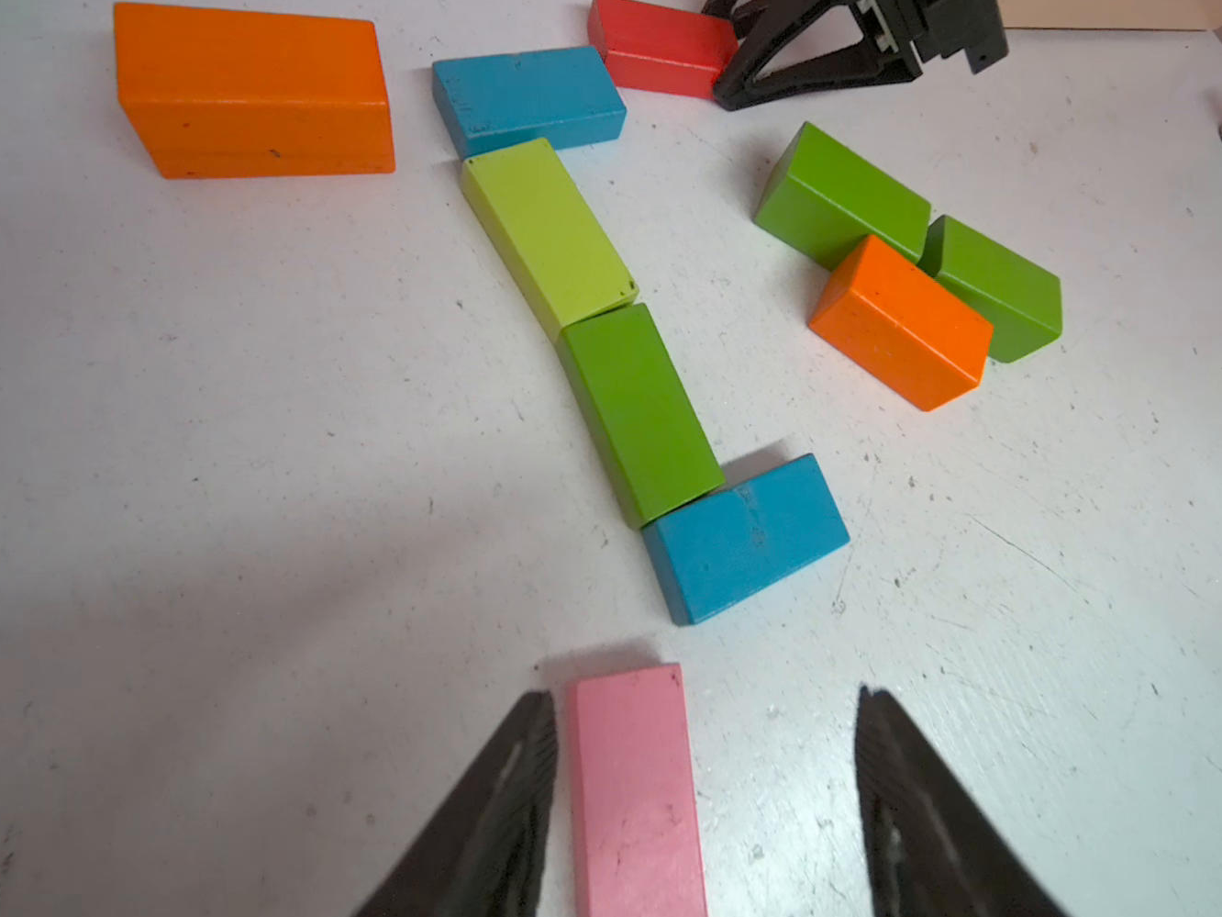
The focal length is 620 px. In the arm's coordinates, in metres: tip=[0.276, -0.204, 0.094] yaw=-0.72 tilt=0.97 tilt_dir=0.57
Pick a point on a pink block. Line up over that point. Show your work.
Pink block: pixel (631, 788)
Going straight down, the gripper lands at: (598, 714)
Gap right in the picture ~ 0.009 m
Gap up in the picture ~ -0.015 m
Picture right, in the arm's axes = (cos(yaw), sin(yaw)) = (cos(-0.72), sin(-0.72)) = (0.752, -0.659)
Picture up, in the arm's axes = (-sin(yaw), cos(yaw)) = (0.659, 0.752)
Move = gap right * picture right + gap up * picture up = 0.009 * (0.752, -0.659) + (-0.015) * (0.659, 0.752) = (-0.003, -0.017) m
Target = tip + move = (0.276, -0.204) + (-0.003, -0.017) = (0.273, -0.221) m
Distance to move = sqrt((-0.003)**2 + (-0.017)**2) = 0.017 m
Lined up already (within 0.02 m)? 0.017 < 0.02, so yes
